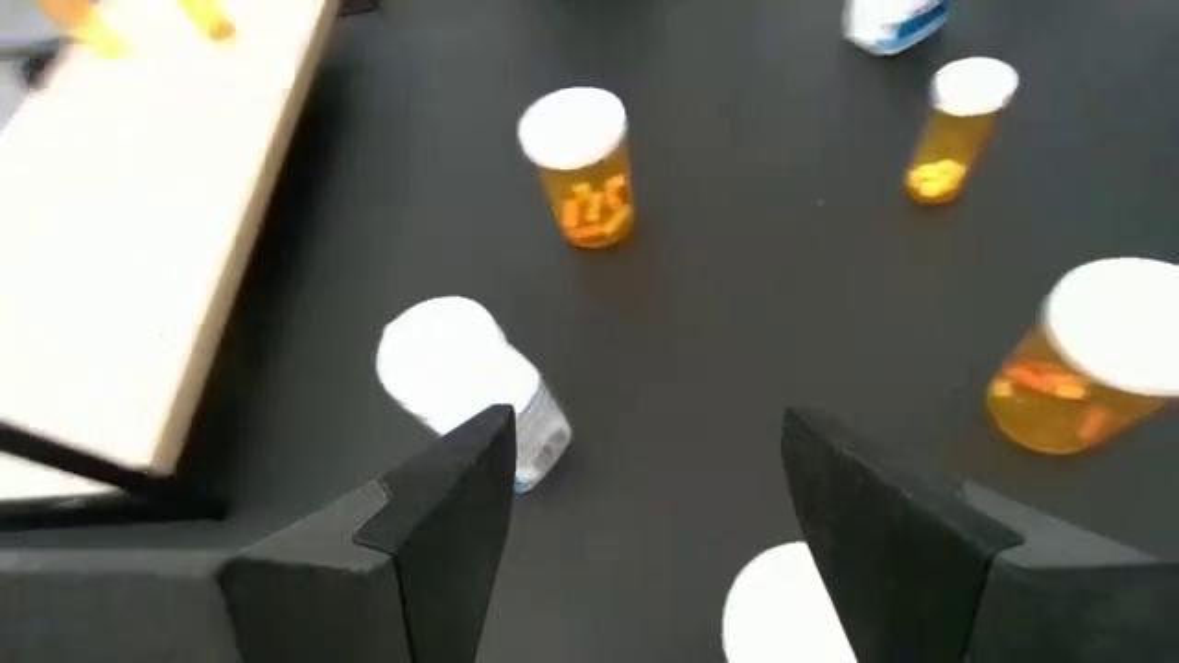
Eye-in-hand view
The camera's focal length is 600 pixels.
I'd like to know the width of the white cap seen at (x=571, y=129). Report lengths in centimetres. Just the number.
4.7
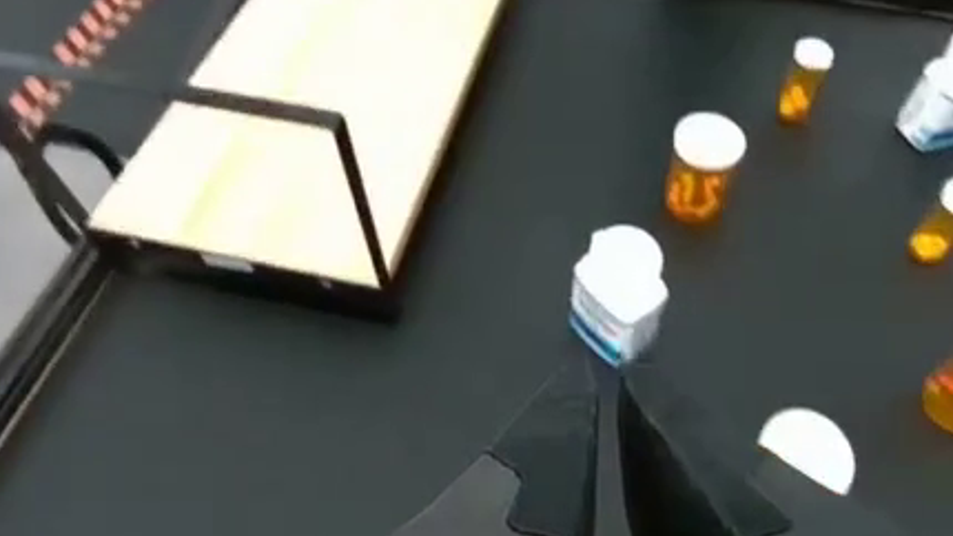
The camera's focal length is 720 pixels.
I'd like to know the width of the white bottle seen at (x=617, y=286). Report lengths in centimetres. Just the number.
5.4
